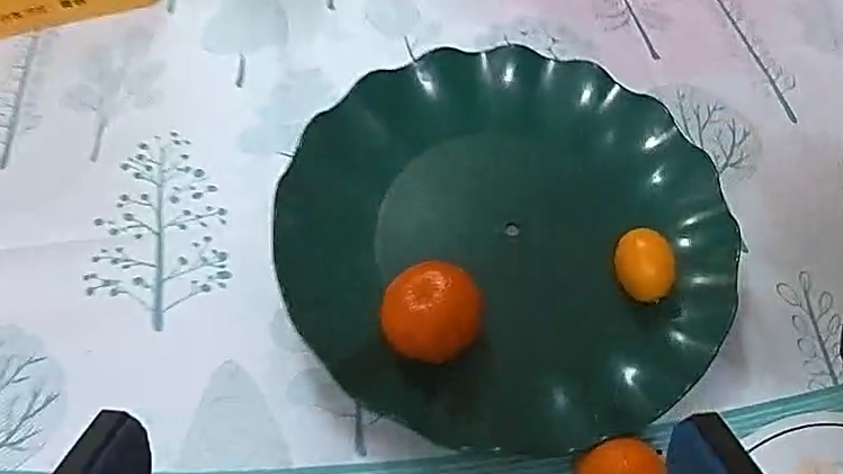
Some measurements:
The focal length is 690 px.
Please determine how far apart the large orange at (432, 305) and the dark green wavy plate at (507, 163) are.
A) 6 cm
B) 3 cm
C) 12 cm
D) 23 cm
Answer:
C
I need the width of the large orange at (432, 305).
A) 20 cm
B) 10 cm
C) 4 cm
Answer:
C
